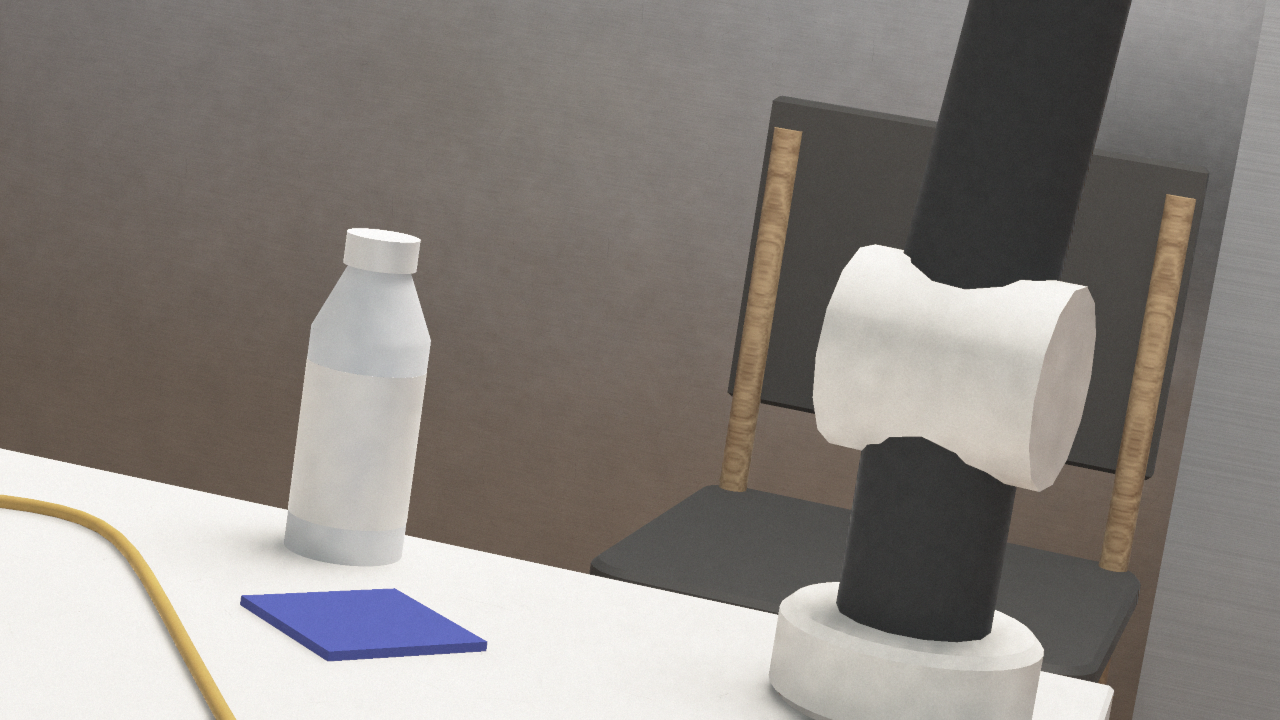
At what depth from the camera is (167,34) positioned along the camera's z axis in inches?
145.19

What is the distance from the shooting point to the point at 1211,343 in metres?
2.49

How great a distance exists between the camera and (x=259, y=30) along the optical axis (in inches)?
143.56

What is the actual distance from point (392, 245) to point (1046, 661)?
119.2cm

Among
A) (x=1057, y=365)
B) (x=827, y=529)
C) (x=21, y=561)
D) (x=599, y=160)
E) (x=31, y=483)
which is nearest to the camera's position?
(x=1057, y=365)

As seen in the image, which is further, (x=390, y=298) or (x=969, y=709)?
(x=390, y=298)

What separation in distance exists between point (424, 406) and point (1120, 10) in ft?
8.98

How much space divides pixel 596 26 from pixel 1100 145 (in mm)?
692

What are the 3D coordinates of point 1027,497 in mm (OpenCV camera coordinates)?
(508, 180, 3415)

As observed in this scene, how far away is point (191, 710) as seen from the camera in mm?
859

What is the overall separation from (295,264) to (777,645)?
9.084 feet

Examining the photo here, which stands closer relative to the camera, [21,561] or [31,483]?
[21,561]

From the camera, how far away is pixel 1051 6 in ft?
3.09

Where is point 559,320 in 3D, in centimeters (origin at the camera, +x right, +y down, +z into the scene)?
(-11.0, -5.4, 357.2)

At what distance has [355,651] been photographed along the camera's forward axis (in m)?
0.94

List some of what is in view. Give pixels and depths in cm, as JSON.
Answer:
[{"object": "bottle", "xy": [361, 408], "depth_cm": 105.1}]

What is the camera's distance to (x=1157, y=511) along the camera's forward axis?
3368mm

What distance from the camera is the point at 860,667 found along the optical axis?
0.93 m
